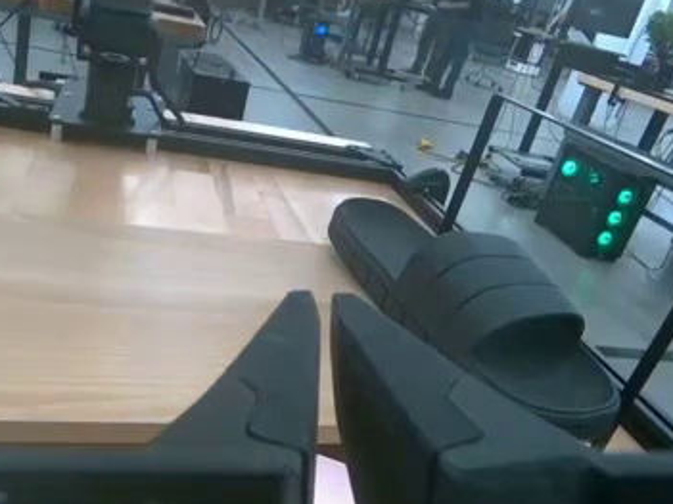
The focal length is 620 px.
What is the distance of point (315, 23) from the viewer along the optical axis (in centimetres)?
435.0

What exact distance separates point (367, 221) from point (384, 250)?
1.82 inches

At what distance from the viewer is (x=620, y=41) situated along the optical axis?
3.62 meters

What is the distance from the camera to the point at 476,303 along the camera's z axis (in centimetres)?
36.9

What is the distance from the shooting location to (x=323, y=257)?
46.8 cm

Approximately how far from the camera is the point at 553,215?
12.028 ft

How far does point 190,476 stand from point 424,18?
4587mm

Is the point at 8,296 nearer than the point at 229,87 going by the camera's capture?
Yes

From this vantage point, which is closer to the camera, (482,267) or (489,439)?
(489,439)

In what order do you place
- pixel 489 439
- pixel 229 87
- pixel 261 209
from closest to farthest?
pixel 489 439, pixel 261 209, pixel 229 87

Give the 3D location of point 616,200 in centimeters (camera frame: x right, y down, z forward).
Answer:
(138.3, -26.4, 330.4)

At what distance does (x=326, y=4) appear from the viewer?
4.29 metres

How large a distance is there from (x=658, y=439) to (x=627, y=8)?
3.75 metres

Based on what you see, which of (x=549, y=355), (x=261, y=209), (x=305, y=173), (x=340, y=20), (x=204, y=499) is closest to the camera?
(x=204, y=499)

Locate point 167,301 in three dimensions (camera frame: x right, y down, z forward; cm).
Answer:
(-9.8, 2.9, 35.1)

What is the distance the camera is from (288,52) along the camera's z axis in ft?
14.38

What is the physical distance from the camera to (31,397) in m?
0.25

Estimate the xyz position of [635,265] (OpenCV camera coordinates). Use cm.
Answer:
(157.0, 6.6, 353.8)

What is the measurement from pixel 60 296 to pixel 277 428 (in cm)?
29.9

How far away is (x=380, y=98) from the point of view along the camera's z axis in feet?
15.21

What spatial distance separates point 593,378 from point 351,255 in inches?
6.87

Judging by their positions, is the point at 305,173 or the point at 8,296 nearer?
the point at 8,296
